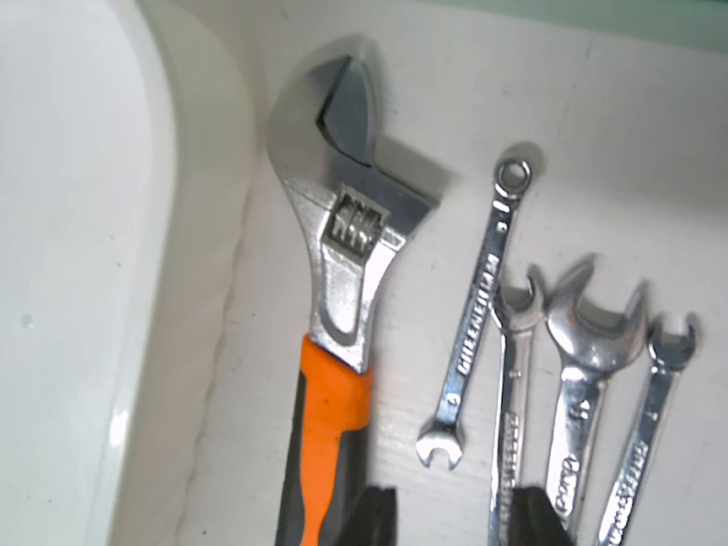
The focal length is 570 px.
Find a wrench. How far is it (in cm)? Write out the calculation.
Position in the image: (512, 174)
Edges: (438, 450), (514, 150)
Size in pixels = √((514 - 438)² + (450 - 150)²) = 309 px
Actual size ≈ 9.3 cm
Depth = focal length · actual size / size in pixels = 570 · 9.3 / 309 = 17.2 cm
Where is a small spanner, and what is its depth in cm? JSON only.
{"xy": [669, 347], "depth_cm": 17.2}
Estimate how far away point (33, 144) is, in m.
0.191
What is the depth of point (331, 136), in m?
0.170
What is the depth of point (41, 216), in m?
0.193
